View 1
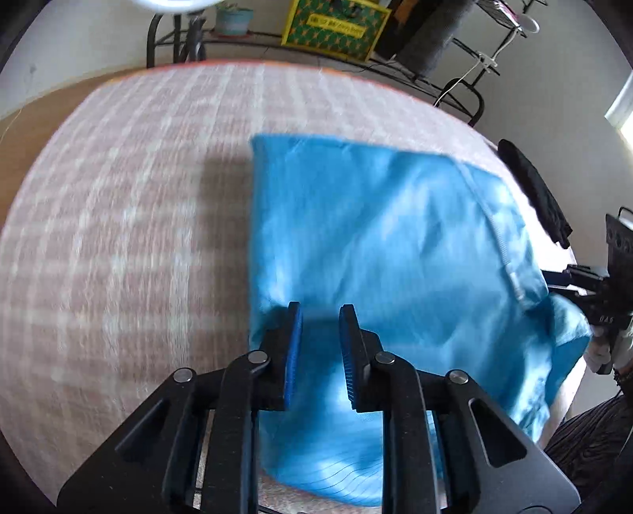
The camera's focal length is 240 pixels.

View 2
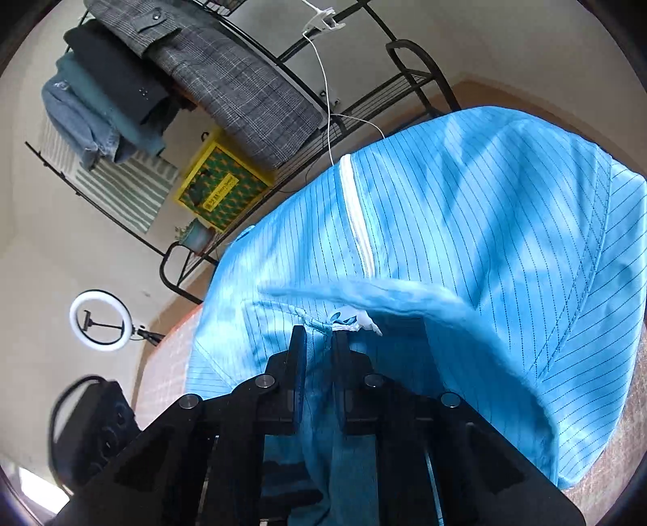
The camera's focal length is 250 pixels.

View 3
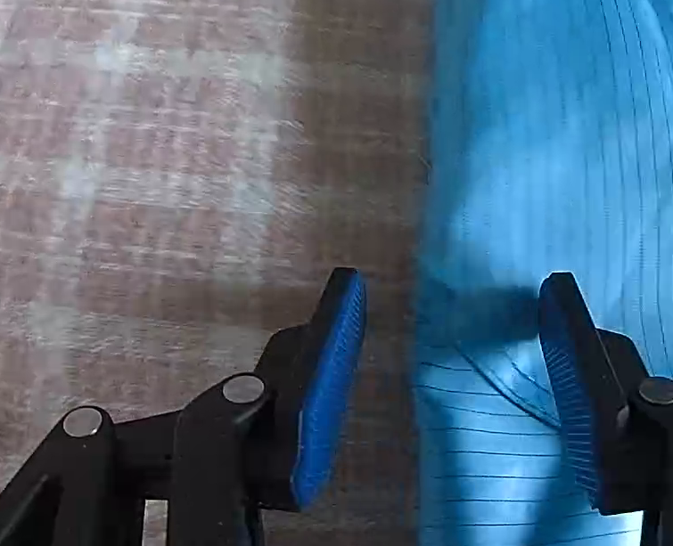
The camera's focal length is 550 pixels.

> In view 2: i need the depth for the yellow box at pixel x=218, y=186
0.794m
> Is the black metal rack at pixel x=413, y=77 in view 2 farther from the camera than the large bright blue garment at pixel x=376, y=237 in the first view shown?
Yes
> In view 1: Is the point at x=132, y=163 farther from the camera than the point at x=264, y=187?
Yes
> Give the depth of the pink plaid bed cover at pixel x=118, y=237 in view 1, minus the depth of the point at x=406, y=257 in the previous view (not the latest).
0.025m
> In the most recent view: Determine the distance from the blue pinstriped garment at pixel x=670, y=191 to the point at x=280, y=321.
0.112m
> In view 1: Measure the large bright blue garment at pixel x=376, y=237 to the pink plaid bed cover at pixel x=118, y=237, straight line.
0.185m
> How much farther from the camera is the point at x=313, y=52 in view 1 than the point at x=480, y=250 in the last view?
0.536m
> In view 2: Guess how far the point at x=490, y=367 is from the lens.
0.076m
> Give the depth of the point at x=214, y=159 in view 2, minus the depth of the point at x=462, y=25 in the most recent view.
0.570m
